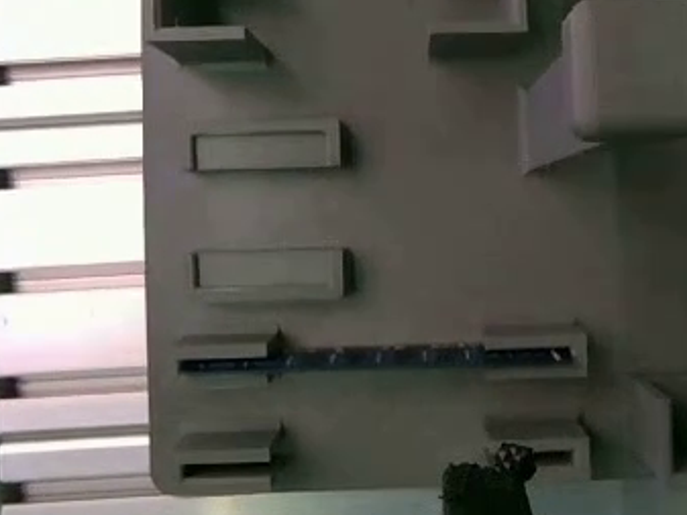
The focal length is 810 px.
<question>I'd like the distance from the camera to the surface at (529,391). Give it in centimetres. No need to be exact.</question>
<answer>~30 centimetres</answer>
<question>the depth at the grey fixture plate at (398,133)? Give it in centimetres. No need to be exact.</question>
<answer>~30 centimetres</answer>
<question>What is the distance between the camera and the surface at (263,408)? Give it in centimetres. No need to be exact.</question>
<answer>~31 centimetres</answer>
<question>Depth estimate for the surface at (467,487), please. Give it in centimetres. No need to be exact.</question>
<answer>~16 centimetres</answer>
<question>Give me the range from the camera to the surface at (162,393). Give it in centimetres. No need to be exact.</question>
<answer>~31 centimetres</answer>
<question>Estimate how far from the lens the surface at (614,361) is. Give it in centimetres. No need to be exact.</question>
<answer>~30 centimetres</answer>
<question>Checking: how far is the surface at (88,119) from my camera right now? Give it in centimetres. No need to be exact.</question>
<answer>~32 centimetres</answer>
